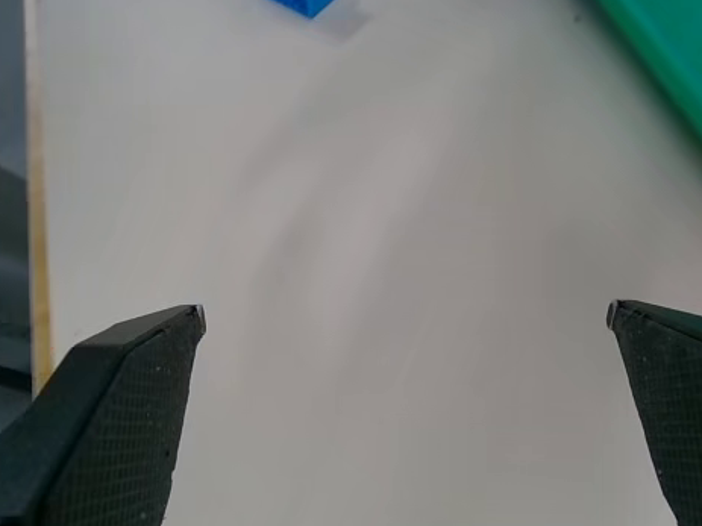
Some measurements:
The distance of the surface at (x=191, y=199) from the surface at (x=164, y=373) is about 4.7in.
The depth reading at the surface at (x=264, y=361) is 6.6in.
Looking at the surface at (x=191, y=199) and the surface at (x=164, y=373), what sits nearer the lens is the surface at (x=164, y=373).
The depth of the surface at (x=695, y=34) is 7.0in.
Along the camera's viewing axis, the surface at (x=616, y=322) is 4.0in out.
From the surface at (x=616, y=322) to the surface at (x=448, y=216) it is 3.7in.
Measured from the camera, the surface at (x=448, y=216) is 7.5in away.
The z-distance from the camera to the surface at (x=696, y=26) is 7.0in.
